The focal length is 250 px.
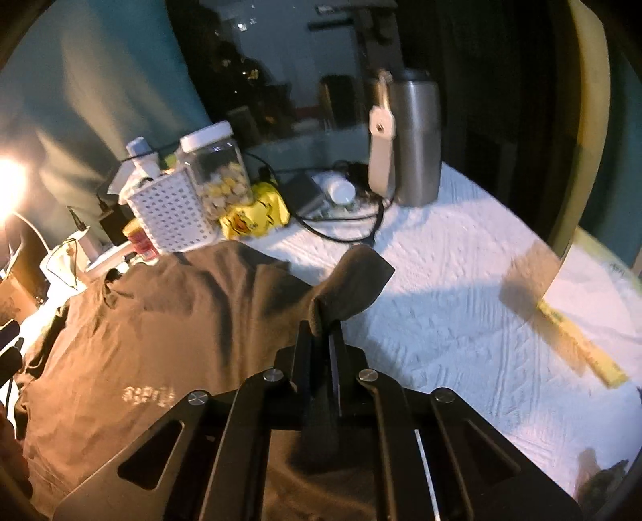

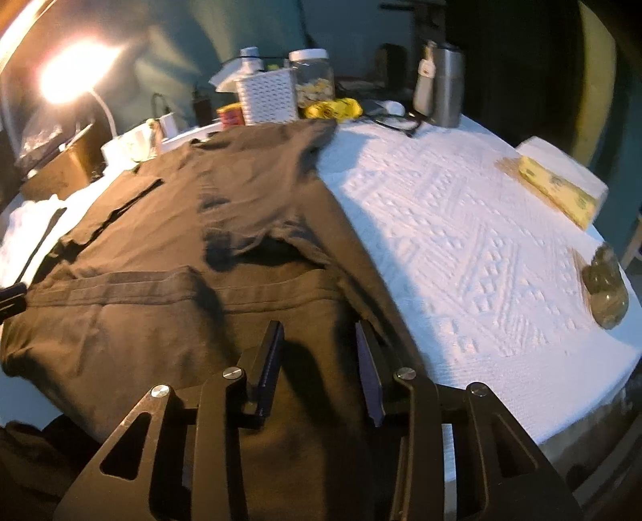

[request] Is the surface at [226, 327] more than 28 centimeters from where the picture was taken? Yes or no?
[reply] No
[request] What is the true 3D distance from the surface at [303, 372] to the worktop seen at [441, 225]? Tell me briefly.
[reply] Just about 15.3 centimeters.
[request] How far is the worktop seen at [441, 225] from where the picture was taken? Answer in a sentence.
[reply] The worktop seen at [441, 225] sits about 18.2 centimeters away.
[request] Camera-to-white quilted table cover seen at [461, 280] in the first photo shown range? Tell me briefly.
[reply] Close to 19.1 centimeters.
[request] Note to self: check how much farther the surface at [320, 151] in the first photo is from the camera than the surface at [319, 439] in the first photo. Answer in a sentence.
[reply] That's about 32.1 centimeters.
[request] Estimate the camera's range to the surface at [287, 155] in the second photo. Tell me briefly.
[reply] Close to 27.8 centimeters.
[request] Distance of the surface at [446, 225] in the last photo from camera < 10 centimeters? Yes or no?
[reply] No
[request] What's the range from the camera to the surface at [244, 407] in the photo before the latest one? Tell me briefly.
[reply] About 6.2 centimeters from the camera.
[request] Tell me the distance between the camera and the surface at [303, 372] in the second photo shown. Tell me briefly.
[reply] Close to 11.3 centimeters.
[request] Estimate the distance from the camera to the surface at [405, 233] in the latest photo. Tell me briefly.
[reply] 18.1 centimeters.
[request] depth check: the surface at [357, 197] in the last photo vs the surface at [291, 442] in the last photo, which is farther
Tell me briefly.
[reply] Farther: the surface at [357, 197] in the last photo
